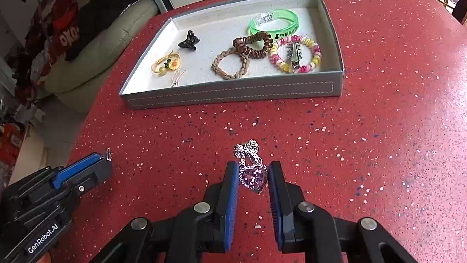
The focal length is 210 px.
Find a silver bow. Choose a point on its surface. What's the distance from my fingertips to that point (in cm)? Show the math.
Where the fingertips would meet: at (253, 173), depth ≈ 12.9 cm
Silver bow: at (252, 171), depth ≈ 13.3 cm
Ahead = object depth - fingertip depth = 13.3 - 12.9 = 0.4 cm
Right of the fingertips ≈ -0.1 cm
Down from the fingertips ≈ -0.1 cm
Distance = √(ahead² + right² + down²) = √(0.4² + (-0.1)² + (-0.1)²) = 0.4 cm
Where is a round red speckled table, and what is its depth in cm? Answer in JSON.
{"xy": [410, 122], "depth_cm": 16.8}
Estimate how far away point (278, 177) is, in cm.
10.0
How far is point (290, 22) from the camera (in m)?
0.303
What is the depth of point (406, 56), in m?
0.214
